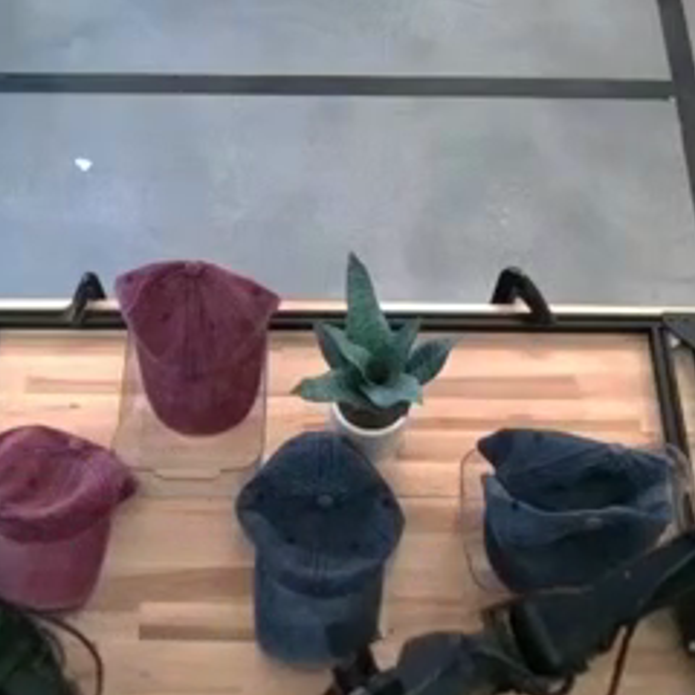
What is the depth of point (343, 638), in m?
0.826
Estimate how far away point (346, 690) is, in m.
0.830
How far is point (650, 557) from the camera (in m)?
0.714
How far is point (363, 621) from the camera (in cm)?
85.1
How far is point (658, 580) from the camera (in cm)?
70.8
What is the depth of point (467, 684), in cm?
71.1
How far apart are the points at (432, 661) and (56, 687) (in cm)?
32.6
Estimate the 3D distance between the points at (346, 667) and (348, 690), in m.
0.021
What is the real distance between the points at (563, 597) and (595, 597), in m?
0.026
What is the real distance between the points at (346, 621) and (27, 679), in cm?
27.9
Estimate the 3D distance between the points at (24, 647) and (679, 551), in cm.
53.4
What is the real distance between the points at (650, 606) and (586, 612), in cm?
5.2
